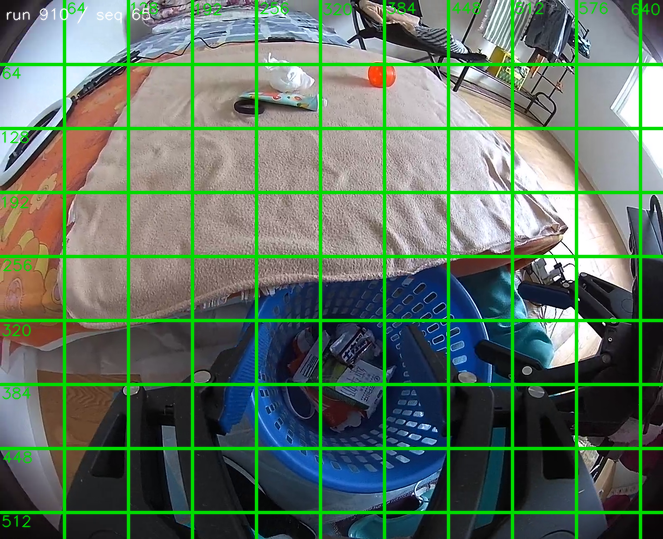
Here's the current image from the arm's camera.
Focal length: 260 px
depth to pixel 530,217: 270 mm
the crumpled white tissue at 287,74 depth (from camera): 247 mm
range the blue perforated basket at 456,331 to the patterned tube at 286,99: 324 mm
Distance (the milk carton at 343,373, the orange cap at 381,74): 455 mm
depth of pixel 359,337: 372 mm
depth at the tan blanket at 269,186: 192 mm
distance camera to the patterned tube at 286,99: 241 mm
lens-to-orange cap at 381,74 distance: 308 mm
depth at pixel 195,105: 230 mm
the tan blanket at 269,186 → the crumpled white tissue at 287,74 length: 178 mm
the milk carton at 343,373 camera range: 352 mm
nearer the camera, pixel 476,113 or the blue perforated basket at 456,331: The blue perforated basket at 456,331
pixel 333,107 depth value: 268 mm
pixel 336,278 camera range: 168 mm
